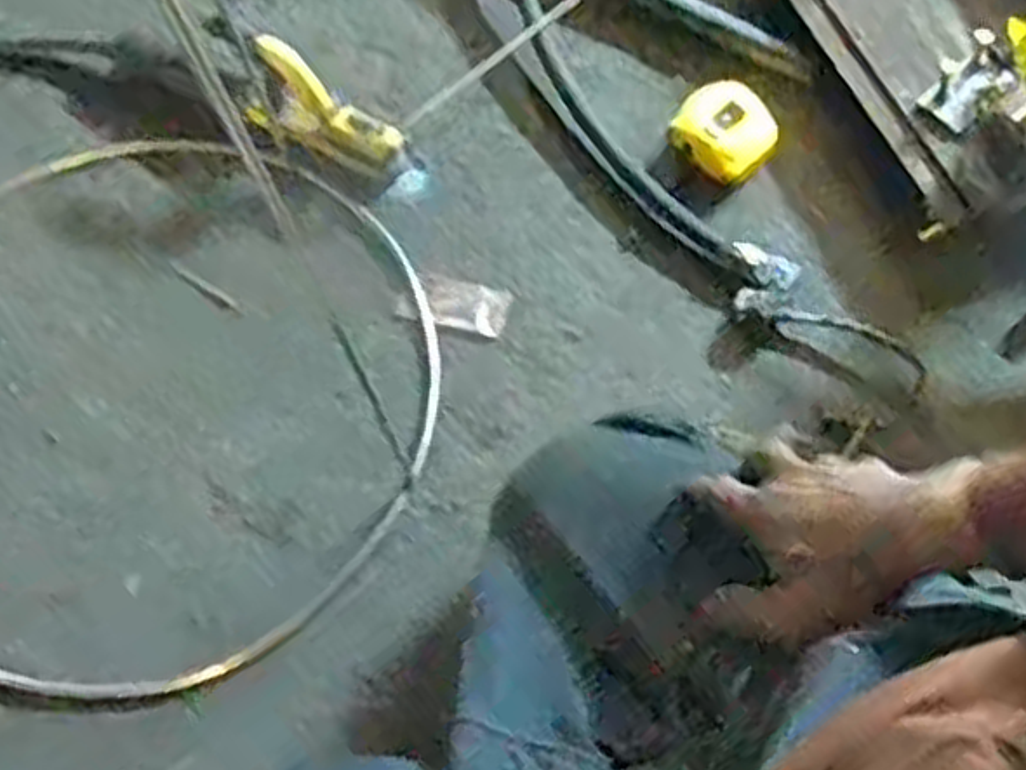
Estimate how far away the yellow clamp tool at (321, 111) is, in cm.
90.5
